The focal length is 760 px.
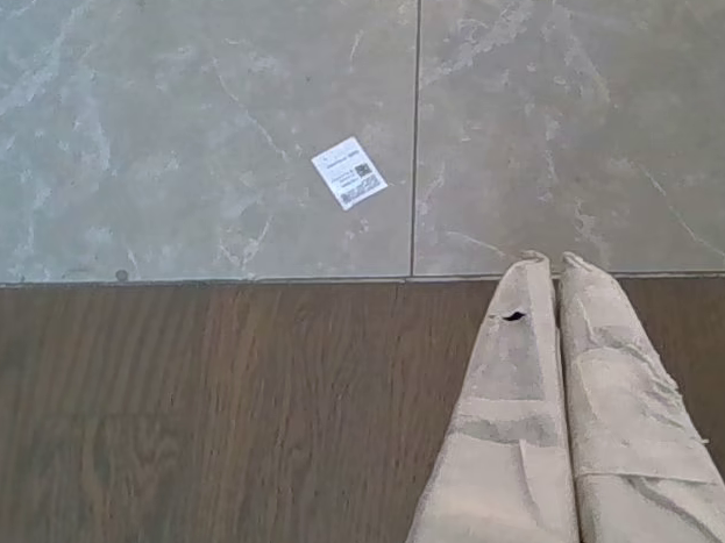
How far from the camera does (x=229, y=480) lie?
69.6 centimetres

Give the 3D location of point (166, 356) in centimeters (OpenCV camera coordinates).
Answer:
(-18.4, 8.2, 75.3)

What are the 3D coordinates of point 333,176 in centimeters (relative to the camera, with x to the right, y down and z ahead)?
(-2.8, -9.8, 81.0)

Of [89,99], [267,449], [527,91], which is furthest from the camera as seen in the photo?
[89,99]

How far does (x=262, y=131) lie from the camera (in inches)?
33.25

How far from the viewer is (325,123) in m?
0.84

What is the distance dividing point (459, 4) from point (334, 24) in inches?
5.68

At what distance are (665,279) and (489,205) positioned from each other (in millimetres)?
192

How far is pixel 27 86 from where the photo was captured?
910mm

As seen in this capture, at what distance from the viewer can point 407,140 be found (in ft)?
2.68

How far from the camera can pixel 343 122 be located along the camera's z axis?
83.5cm

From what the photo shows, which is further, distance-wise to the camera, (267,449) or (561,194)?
(561,194)

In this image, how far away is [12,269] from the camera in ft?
2.68

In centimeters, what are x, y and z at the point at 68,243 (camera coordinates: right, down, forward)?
(-29.3, -2.6, 82.0)

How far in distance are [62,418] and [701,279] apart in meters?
0.62

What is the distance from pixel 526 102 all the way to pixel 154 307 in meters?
0.44

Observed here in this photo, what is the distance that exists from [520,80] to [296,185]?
0.883 feet

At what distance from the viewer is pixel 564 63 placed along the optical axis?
82.7cm

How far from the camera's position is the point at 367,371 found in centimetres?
71.7

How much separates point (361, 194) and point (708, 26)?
43.7 cm

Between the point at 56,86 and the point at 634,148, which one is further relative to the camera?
the point at 56,86

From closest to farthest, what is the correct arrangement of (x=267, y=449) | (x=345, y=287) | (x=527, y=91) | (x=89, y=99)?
1. (x=267, y=449)
2. (x=345, y=287)
3. (x=527, y=91)
4. (x=89, y=99)

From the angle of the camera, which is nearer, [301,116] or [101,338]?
[101,338]
